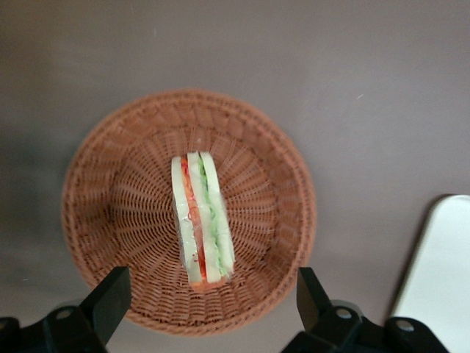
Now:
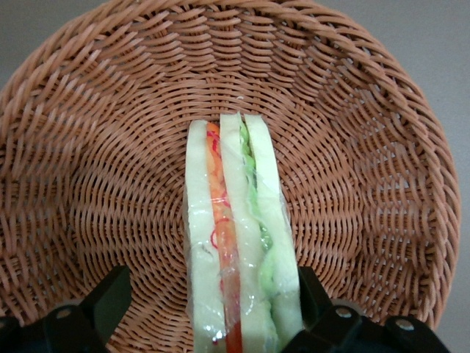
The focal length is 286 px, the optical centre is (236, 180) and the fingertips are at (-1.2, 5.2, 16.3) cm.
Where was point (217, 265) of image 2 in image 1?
[192, 226]
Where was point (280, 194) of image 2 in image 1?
[218, 192]
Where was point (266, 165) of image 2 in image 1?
[212, 179]
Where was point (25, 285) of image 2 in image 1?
[93, 250]
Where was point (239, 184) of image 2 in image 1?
[199, 190]
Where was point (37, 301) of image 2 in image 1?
[99, 258]
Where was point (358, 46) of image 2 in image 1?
[251, 118]
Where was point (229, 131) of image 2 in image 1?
[192, 162]
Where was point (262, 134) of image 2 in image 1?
[210, 163]
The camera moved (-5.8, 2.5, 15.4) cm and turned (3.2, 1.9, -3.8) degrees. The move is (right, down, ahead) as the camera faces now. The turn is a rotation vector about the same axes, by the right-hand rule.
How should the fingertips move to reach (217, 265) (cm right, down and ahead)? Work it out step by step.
Same point in image 1: (192, 226)
Lens distortion: too large to triangulate
Depth ≈ 13.2 cm
Right of the camera = (x - centre x) * depth / focal length = (217 - 236) * 13.2 / 286 = -0.9 cm
Down from the camera = (y - centre y) * depth / focal length = (265 - 180) * 13.2 / 286 = 3.9 cm
Offset = (right, down, depth) - fingertips = (-0.9, 3.9, 13.2) - (-1.2, 5.2, 16.3) = (0.3, -1.3, -3.1) cm
Would closing now pinch that exact spot? maybe
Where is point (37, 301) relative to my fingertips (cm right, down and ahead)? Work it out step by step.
Same point in image 1: (99, 258)
Lens distortion: small
With the camera's turn undone = (99, 258) rotated by (-3.2, -1.9, 3.8) degrees = (79, 267)
Shift in x = 79 - 37 = 42 px
Pixels from centre = 79 - 236 = -157 px
Depth = (focal length * move right - pixels from centre * move ahead) / shift = (286 * (-5.8) - (-157) * 15.4) / 42 = (-1658.8 - (-2417.8)) / 42 = 759 / 42 = 18.1 cm
Right of the camera = (x - centre x) * depth / focal length = (37 - 236) * 18.1 / 286 = -12.6 cm
Down from the camera = (y - centre y) * depth / focal length = (301 - 180) * 18.1 / 286 = 7.7 cm
Offset = (right, down, depth) - fingertips = (-12.6, 7.7, 18.1) - (-1.2, 5.2, 16.3) = (-11.4, 2.5, 1.8) cm
Would closing now pinch that exact spot? no
